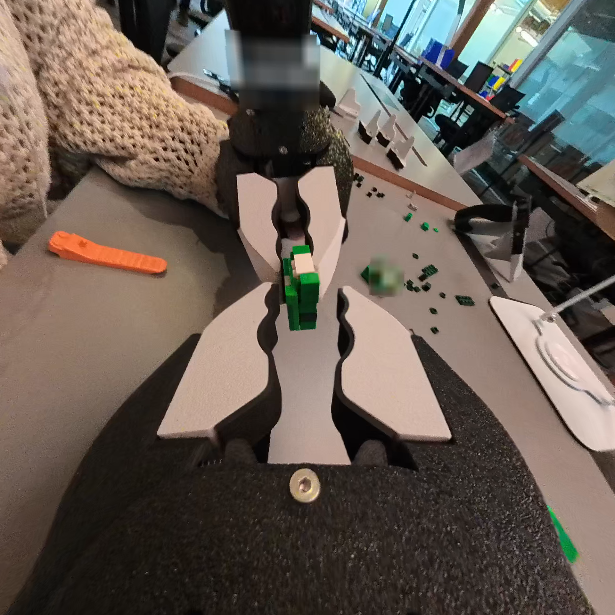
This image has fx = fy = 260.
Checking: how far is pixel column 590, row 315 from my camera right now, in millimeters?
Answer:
Around 2632mm
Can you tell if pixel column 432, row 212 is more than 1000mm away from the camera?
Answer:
No
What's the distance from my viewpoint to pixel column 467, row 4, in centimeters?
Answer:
Around 391.8cm
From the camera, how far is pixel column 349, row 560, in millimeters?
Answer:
Around 41mm
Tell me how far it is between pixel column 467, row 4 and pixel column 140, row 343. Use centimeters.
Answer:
Around 647.5cm
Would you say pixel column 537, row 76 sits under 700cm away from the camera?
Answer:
Yes
